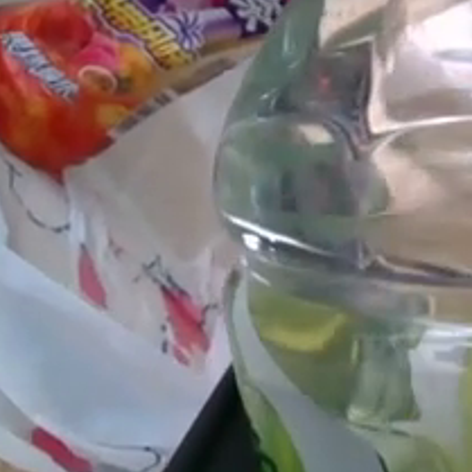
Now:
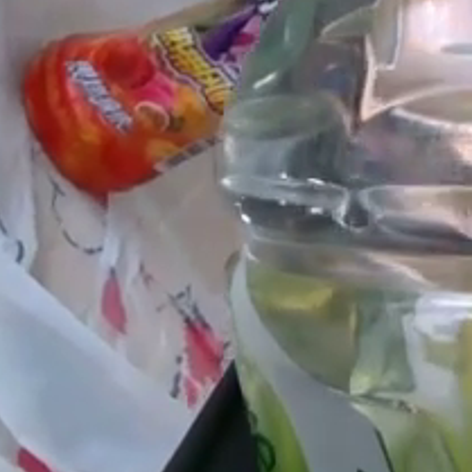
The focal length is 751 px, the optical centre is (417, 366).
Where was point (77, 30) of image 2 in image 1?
[2, 0]
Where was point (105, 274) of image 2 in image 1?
[76, 251]
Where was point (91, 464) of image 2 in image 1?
[104, 434]
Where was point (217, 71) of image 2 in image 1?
[158, 24]
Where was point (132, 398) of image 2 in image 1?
[134, 364]
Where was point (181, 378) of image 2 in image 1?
[168, 344]
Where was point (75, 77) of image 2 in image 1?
[11, 50]
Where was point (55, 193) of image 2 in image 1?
[11, 174]
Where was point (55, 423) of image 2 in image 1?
[64, 398]
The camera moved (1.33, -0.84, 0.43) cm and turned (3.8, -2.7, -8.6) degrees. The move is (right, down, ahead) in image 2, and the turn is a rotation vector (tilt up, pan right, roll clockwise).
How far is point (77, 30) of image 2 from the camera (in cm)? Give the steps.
Match in image 1: (2, 0)
Lens distortion: small
Without the rotation = (2, 0) rotated by (-3.8, 2.7, 8.6) degrees = (111, 15)
Disparity in x = 111 − 77 = 34 px
Pixels from centre = 111 − 417 = -306 px
Depth = (focal length × move right − pixels from centre × move ahead) ÷ disparity = (751 × 1.33 − (-306) × 0.43) ÷ 34 = (998.83 − (-131.58)) ÷ 34 = 1130.41 ÷ 34 = 33.2 cm
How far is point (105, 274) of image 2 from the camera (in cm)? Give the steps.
Match in image 1: (76, 251)
Lens distortion: small
Without the rotation = (76, 251) rotated by (-3.8, 2.7, 8.6) degrees = (137, 258)
Disparity in x = 137 − 105 = 32 px
Pixels from centre = 137 − 417 = -280 px
Depth = (focal length × move right − pixels from centre × move ahead) ÷ disparity = (751 × 1.33 − (-280) × 0.43) ÷ 32 = (998.83 − (-120.4)) ÷ 32 = 1119.23 ÷ 32 = 35.0 cm
